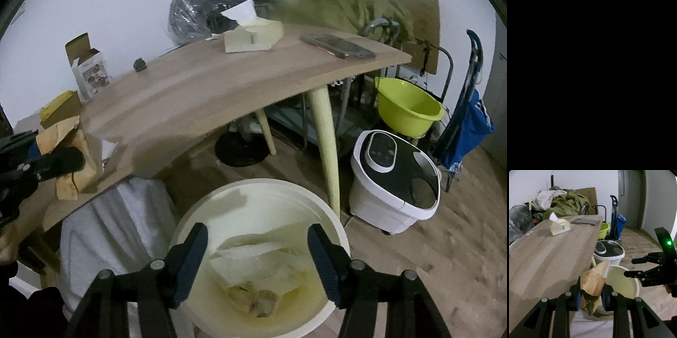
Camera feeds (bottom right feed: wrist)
[request] Estimate how far the tabletop seen at (539, 262) lies from the phone seen at (585, 221) in the physical scene. [cm] Just the number.
[reply] 33.7
[request] Check whether the distance from the camera to the tissue box seen at (559, 226) is below 13 centimeters. Yes or no?
[reply] No.
[request] Taking depth into account, what's the distance between pixel (644, 219) and the crumpled brown paper bag seen at (595, 278), in cm? Just the number.
[reply] 271.3
[request] Which one's nearer, the tabletop seen at (539, 262) or the small white scrap seen at (530, 233)?
[reply] tabletop
